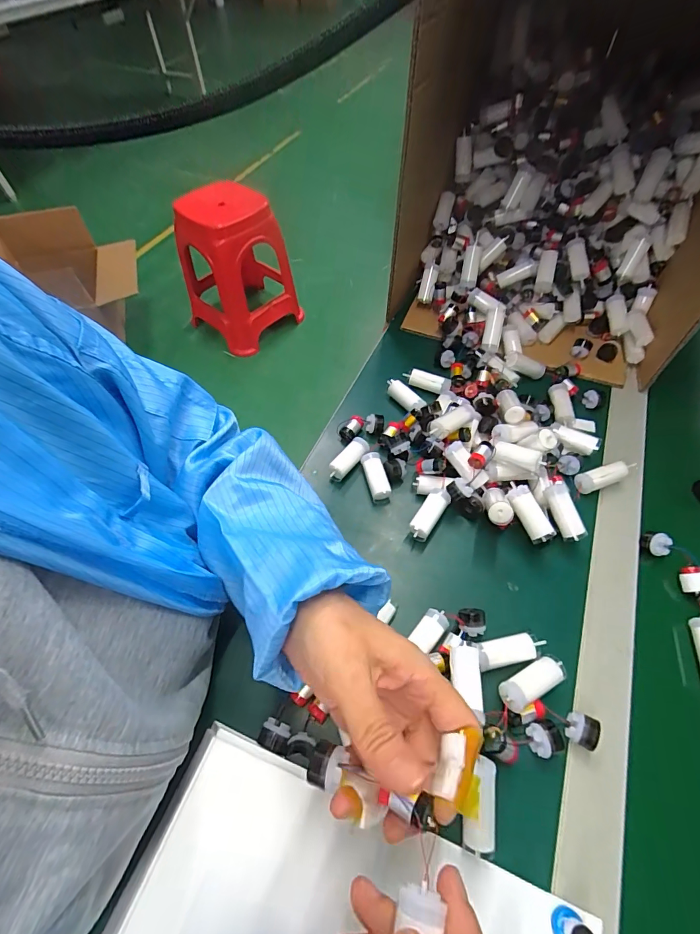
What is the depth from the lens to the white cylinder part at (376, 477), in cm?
42.0
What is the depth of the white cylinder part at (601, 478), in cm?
41.7
